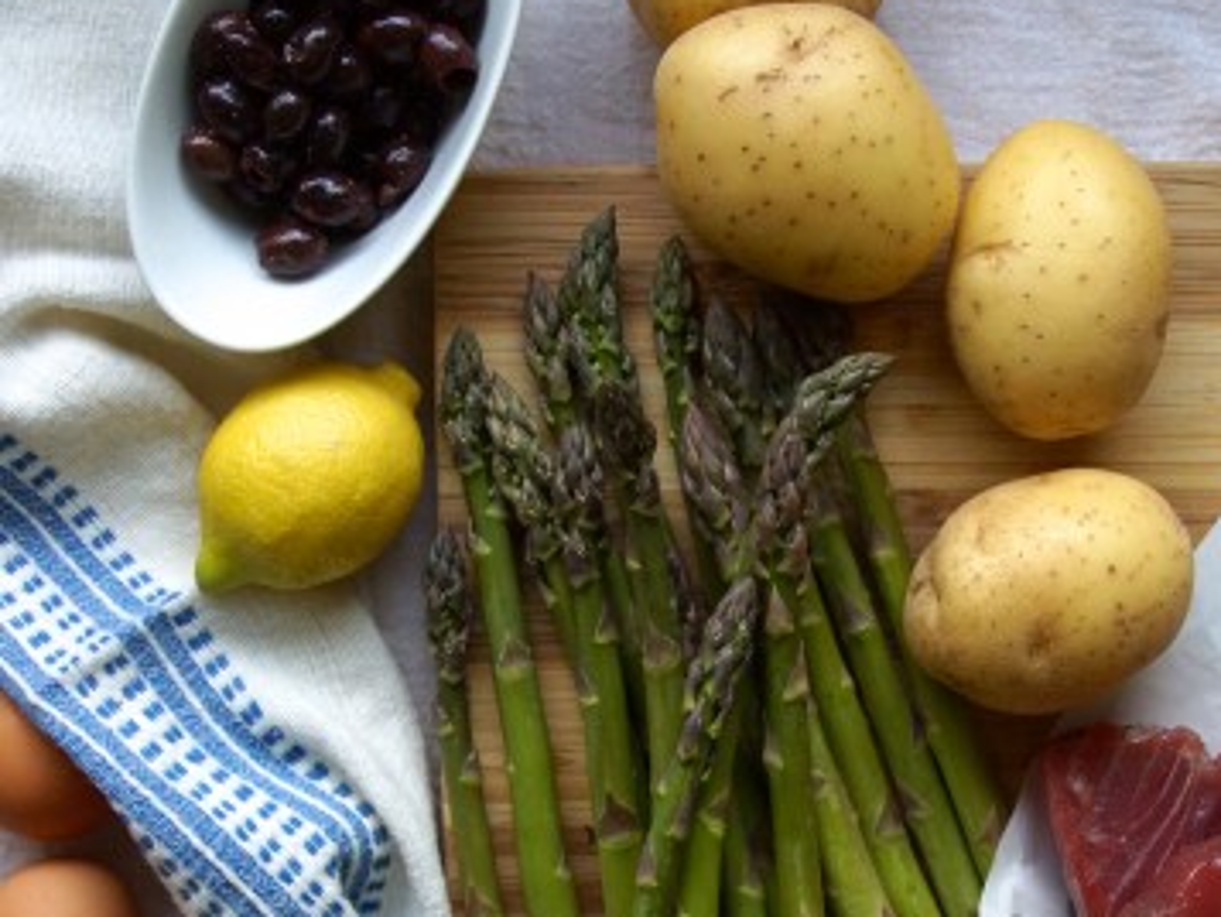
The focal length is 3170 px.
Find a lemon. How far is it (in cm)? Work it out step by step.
Pixel: (309, 477)
Endpoints: (200, 583), (412, 374)
Apparent size = √((412 − 200)² + (583 − 374)²) = 298 px
True size ≈ 6.9 cm
Distance from the camera = focal length × true size / apparent size = 3170 × 6.9 / 298 = 73.4 cm
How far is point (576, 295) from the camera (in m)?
0.76
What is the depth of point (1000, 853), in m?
0.76
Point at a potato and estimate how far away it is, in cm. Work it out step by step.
Pixel: (1058, 282)
Endpoints: (1051, 436), (1068, 124)
Apparent size = √((1068 − 1051)² + (436 − 124)²) = 312 px
True size ≈ 7.1 cm
Distance from the camera = focal length × true size / apparent size = 3170 × 7.1 / 312 = 72.1 cm
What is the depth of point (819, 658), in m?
0.75
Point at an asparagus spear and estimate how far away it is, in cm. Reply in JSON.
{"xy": [802, 857], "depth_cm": 74.9}
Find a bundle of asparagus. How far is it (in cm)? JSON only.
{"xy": [706, 795], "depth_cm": 74.0}
